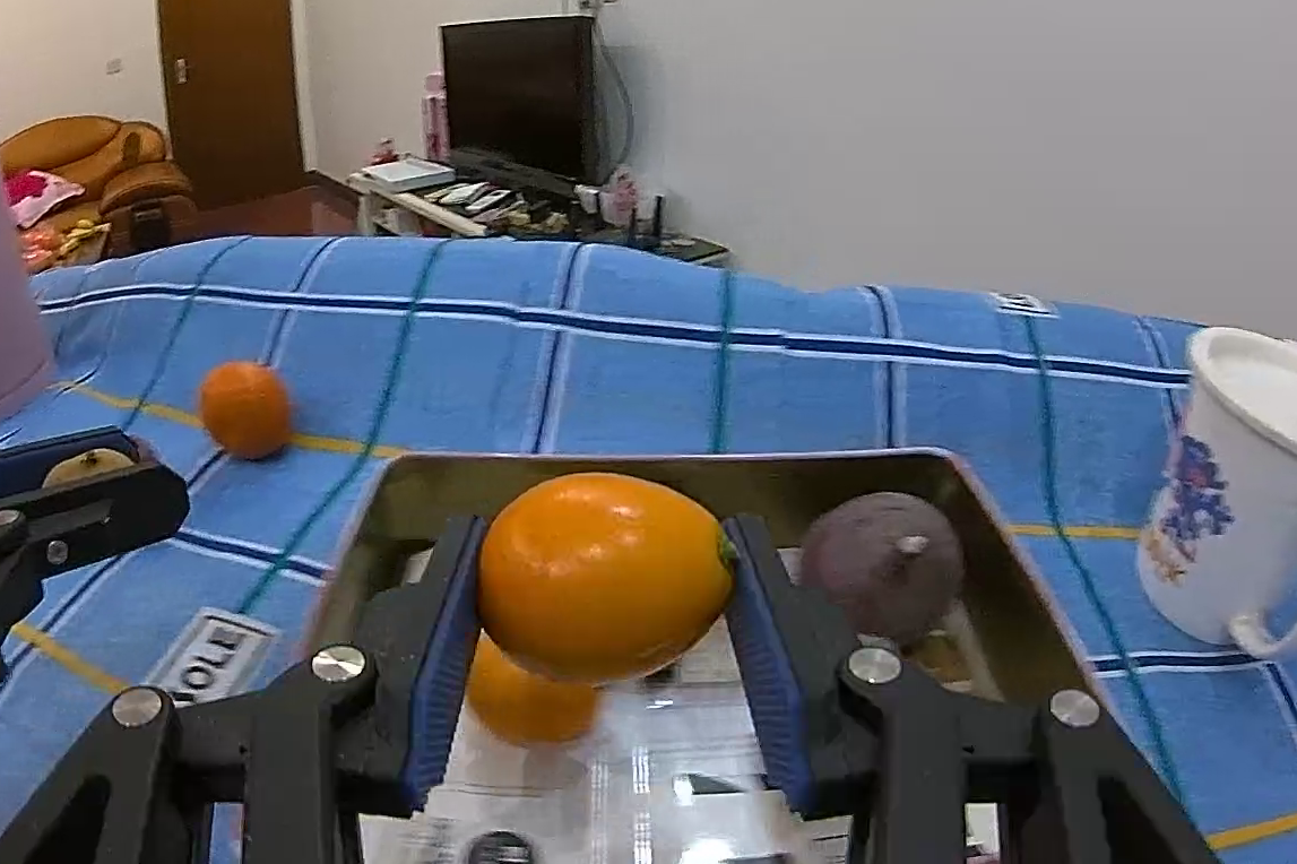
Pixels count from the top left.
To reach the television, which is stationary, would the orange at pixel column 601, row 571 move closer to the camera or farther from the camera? farther
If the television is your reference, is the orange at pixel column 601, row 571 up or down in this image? down
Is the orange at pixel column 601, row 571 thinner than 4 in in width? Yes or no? yes
